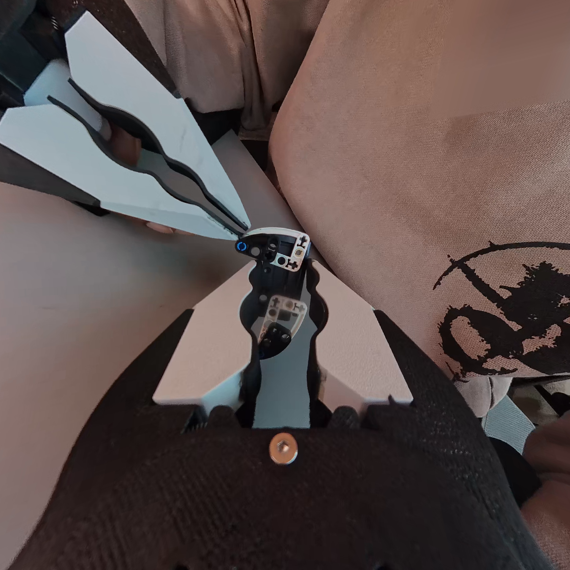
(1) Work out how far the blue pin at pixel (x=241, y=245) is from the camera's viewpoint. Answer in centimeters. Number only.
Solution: 13.2
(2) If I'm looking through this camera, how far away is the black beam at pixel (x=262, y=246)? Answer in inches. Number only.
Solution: 5.3
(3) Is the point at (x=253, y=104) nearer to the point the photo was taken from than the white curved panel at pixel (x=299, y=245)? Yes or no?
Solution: No
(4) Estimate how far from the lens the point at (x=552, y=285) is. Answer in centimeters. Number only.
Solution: 16.4
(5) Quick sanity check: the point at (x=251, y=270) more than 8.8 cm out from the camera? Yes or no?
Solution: Yes
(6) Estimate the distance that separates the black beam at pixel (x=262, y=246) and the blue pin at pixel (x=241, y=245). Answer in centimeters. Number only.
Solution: 1.1
